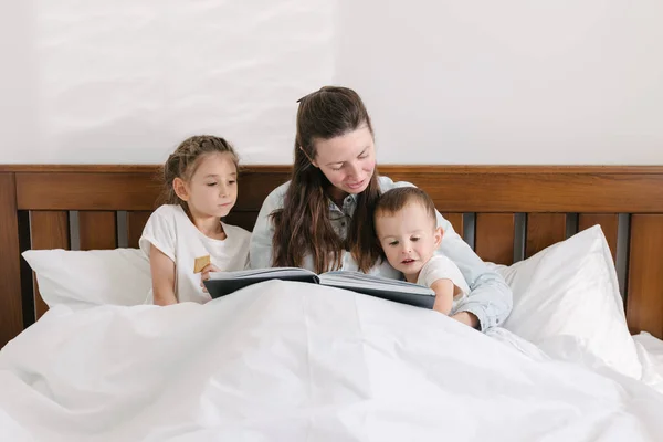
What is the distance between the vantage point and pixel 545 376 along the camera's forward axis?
1.19 metres

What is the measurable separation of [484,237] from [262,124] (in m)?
0.74

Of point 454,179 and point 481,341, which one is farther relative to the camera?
point 454,179

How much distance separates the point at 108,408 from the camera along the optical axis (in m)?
1.16

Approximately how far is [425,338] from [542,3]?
117 cm

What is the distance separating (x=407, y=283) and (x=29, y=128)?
4.37 feet

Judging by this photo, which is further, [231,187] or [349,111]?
[231,187]

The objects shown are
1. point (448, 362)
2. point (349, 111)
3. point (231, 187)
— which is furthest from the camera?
point (231, 187)

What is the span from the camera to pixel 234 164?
1783mm

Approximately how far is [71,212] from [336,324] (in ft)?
3.79

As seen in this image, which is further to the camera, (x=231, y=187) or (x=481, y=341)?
(x=231, y=187)

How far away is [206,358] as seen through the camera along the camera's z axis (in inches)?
44.5

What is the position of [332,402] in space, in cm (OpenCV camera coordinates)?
(0, 29, 104)

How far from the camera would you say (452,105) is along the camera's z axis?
75.7 inches

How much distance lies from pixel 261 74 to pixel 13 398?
1.13 m

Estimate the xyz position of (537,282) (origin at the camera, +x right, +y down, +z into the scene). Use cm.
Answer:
(54, 16, 170)

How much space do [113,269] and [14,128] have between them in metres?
0.57

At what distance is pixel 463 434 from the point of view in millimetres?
1050

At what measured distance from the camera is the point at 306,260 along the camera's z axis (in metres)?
1.64

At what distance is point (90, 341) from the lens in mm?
1295

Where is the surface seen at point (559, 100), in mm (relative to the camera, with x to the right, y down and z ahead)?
(675, -358, 1912)

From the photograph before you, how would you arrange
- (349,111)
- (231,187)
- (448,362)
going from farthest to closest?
(231,187), (349,111), (448,362)

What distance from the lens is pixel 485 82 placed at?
1.91 metres
